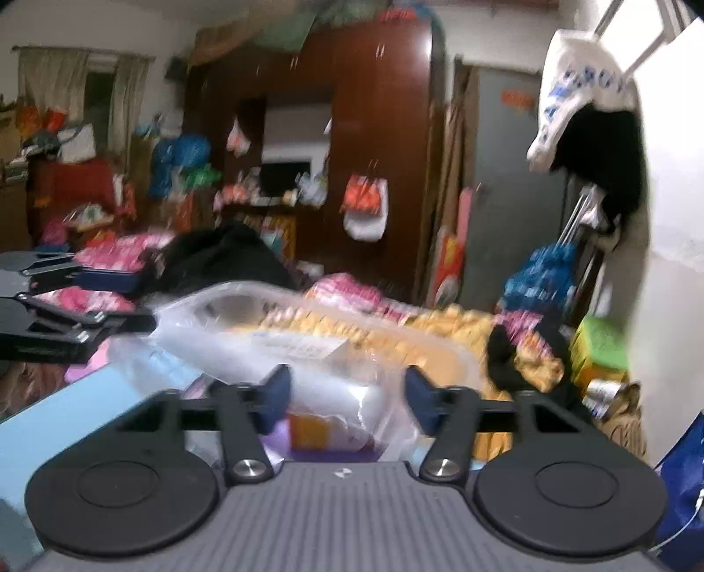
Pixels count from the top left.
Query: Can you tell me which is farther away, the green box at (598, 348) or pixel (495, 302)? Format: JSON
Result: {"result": "pixel (495, 302)"}
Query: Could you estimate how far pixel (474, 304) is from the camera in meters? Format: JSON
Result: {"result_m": 2.53}
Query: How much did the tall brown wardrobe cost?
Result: The photo can't tell me that.
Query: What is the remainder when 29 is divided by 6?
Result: The remainder is 5.
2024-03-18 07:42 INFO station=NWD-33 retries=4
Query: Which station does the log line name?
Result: NWD-33
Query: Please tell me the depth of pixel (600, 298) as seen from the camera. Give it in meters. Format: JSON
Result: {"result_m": 1.13}
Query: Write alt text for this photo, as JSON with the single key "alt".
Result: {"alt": "Black gripper in front of a clear plastic bin in a cluttered room with a tall brown wardrobe"}
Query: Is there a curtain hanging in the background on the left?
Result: Yes, a curtain hangs at the window on the left.
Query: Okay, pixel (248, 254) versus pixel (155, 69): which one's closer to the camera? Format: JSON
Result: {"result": "pixel (248, 254)"}
